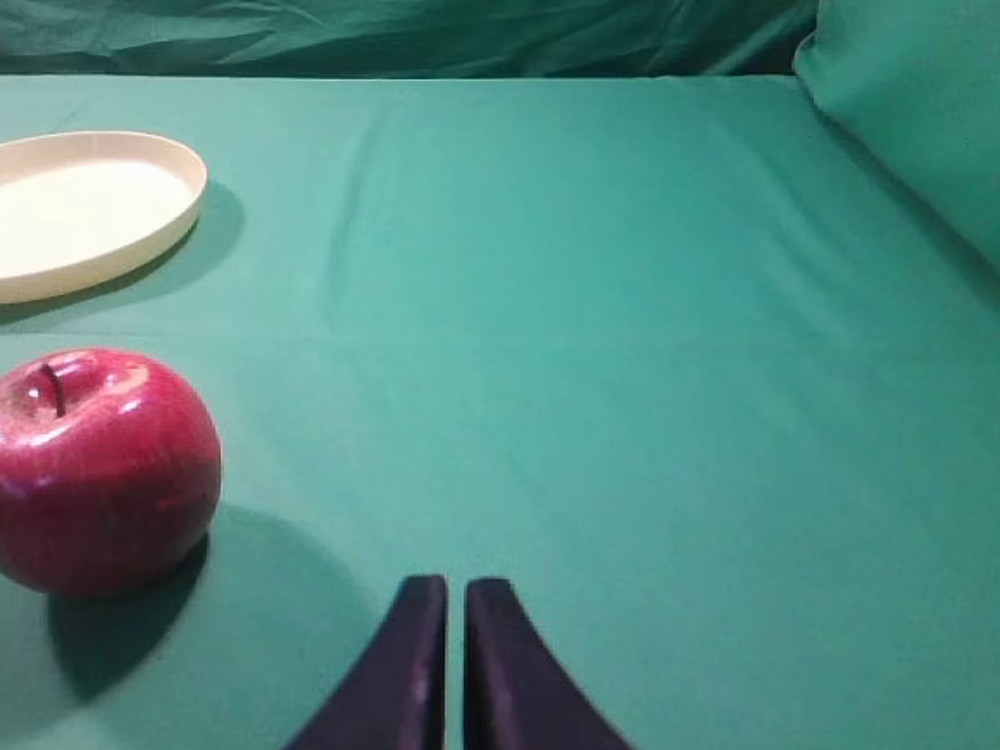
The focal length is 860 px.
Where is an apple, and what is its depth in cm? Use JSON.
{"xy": [81, 468], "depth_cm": 24.3}
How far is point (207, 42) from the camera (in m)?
0.708
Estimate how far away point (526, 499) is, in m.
0.315
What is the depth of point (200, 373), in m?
0.382
